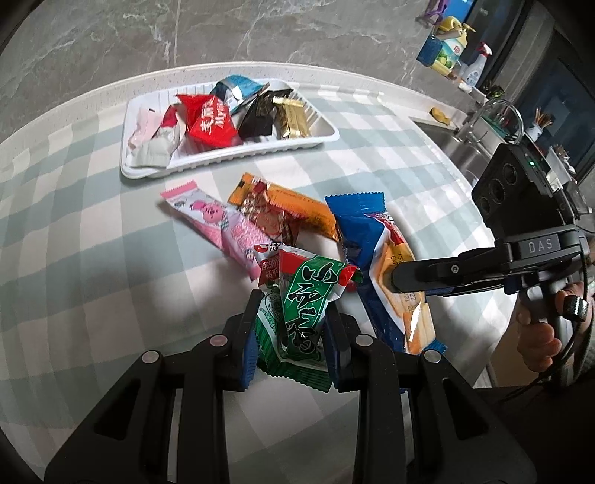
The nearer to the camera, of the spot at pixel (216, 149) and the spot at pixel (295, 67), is the spot at pixel (216, 149).
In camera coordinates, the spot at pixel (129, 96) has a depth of 26.6 centimetres.
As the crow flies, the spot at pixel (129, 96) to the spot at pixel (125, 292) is 34.5 centimetres.
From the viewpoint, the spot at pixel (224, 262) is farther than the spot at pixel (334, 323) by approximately 12.4 centimetres.
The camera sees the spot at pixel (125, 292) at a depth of 16.9 centimetres.
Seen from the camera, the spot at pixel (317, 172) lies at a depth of 32.0 centimetres.
